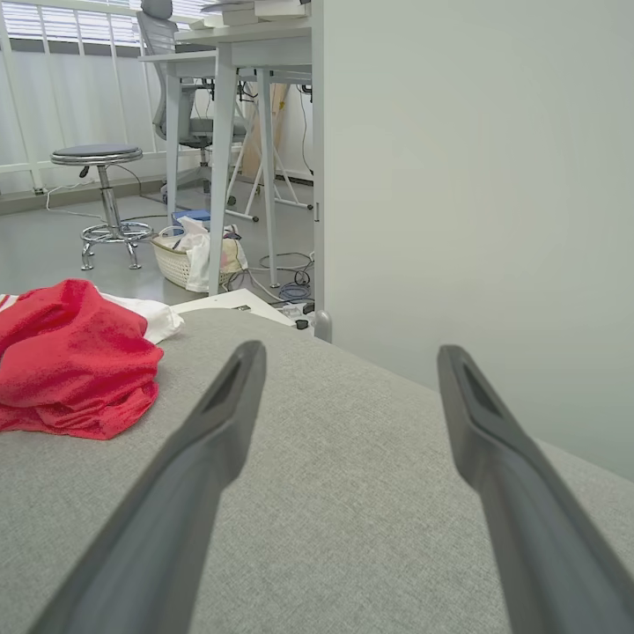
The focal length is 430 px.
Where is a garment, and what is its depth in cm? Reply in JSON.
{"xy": [55, 371], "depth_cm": 35.0}
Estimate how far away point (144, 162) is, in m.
2.95
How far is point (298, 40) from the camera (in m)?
0.81
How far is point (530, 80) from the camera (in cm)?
46.8
